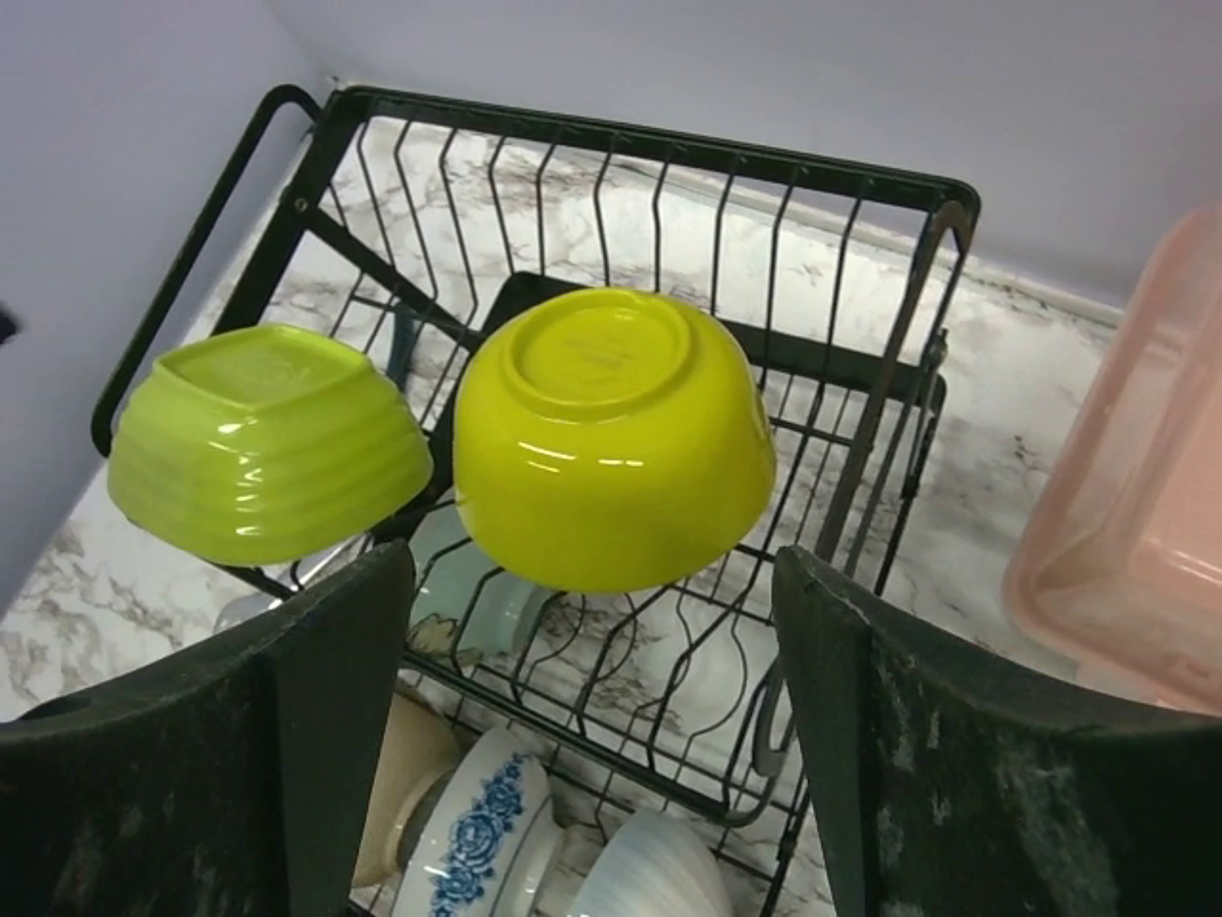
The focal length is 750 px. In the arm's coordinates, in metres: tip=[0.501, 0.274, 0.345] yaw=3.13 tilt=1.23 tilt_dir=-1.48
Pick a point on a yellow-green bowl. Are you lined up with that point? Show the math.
Yellow-green bowl: at (617, 459)
Where the gripper would land if lowered vertically: (767, 675)
Gap right in the image: about -0.008 m
Gap up in the image: about 0.039 m
Image right, in the arm's axes = (cos(yaw), sin(yaw)) = (cos(3.13), sin(3.13)) = (-1.000, 0.012)
Image up, in the arm's axes = (-sin(yaw), cos(yaw)) = (-0.012, -1.000)
Move = gap right * image right + gap up * image up = -0.008 * (-1.000, 0.012) + 0.039 * (-0.012, -1.000) = (0.008, -0.039) m
New position = tip + move = (0.501, 0.274) + (0.008, -0.039) = (0.509, 0.235) m
Length of the move = sqrt(0.008^2 + (-0.039)^2) = 0.040 m
Lined up (within 0.02 m)? 0.040 >= 0.02, so no
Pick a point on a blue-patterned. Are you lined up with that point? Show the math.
Blue-patterned: at (478, 835)
Where the gripper would land if lowered vertically: (767, 675)
Gap right in the image: about -0.130 m
Gap up in the image: about -0.078 m
Image right, in the arm's axes = (cos(yaw), sin(yaw)) = (cos(3.13), sin(3.13)) = (-1.000, 0.012)
Image up, in the arm's axes = (-sin(yaw), cos(yaw)) = (-0.012, -1.000)
Move = gap right * image right + gap up * image up = -0.130 * (-1.000, 0.012) + (-0.078) * (-0.012, -1.000) = (0.131, 0.076) m
New position = tip + move = (0.501, 0.274) + (0.131, 0.076) = (0.632, 0.350) m
Length of the move = sqrt(0.131^2 + 0.076^2) = 0.151 m
Lined up (within 0.02 m)? 0.151 >= 0.02, so no
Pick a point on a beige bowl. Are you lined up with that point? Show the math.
Beige bowl: at (422, 753)
Where the gripper would land if lowered vertically: (767, 675)
Gap right in the image: about -0.178 m
Gap up in the image: about -0.041 m
Image right, in the arm's axes = (cos(yaw), sin(yaw)) = (cos(3.13), sin(3.13)) = (-1.000, 0.012)
Image up, in the arm's axes = (-sin(yaw), cos(yaw)) = (-0.012, -1.000)
Move = gap right * image right + gap up * image up = -0.178 * (-1.000, 0.012) + (-0.041) * (-0.012, -1.000) = (0.178, 0.039) m
New position = tip + move = (0.501, 0.274) + (0.178, 0.039) = (0.679, 0.313) m
Length of the move = sqrt(0.178^2 + 0.039^2) = 0.182 m
Lined up (within 0.02 m)? 0.182 >= 0.02, so no
